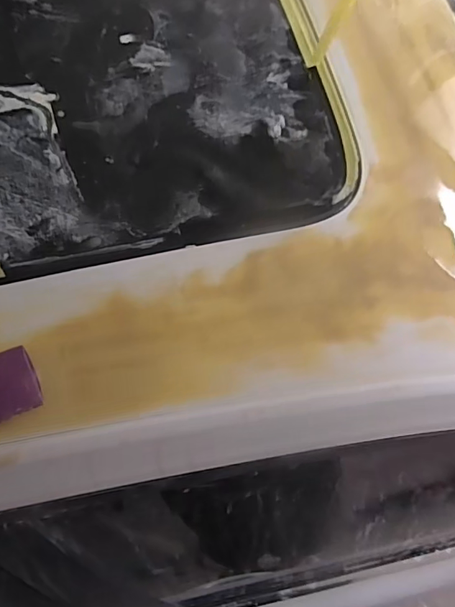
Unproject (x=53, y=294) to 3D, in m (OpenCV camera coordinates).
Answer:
(-0.151, -0.007, 0.382)

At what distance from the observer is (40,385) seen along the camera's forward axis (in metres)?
0.340

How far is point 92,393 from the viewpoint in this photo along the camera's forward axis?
34.5cm

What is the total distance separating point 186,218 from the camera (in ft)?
1.414

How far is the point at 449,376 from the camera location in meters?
0.439

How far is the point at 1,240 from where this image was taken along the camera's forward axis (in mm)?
393

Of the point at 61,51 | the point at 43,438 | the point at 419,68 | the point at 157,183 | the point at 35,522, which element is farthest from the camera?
the point at 419,68

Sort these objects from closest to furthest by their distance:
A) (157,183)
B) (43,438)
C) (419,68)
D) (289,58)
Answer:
1. (43,438)
2. (157,183)
3. (289,58)
4. (419,68)

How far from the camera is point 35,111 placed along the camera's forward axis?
0.454m

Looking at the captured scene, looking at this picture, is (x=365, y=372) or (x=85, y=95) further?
(x=85, y=95)

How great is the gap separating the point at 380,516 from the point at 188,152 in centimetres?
46.3

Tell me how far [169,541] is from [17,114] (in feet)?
1.511

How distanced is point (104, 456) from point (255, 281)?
197 mm

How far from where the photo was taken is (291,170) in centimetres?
47.7

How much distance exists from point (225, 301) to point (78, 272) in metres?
0.131

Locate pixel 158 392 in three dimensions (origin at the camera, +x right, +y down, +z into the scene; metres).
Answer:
(-0.057, 0.073, 0.361)

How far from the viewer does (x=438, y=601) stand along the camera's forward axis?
5.210 feet

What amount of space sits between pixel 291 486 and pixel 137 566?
18.8 centimetres

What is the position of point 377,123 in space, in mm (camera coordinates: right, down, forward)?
(149, -180, 532)

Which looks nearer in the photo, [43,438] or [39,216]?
[43,438]

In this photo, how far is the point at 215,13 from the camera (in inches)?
21.52

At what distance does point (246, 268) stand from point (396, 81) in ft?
1.002

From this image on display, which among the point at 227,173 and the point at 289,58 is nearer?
the point at 227,173
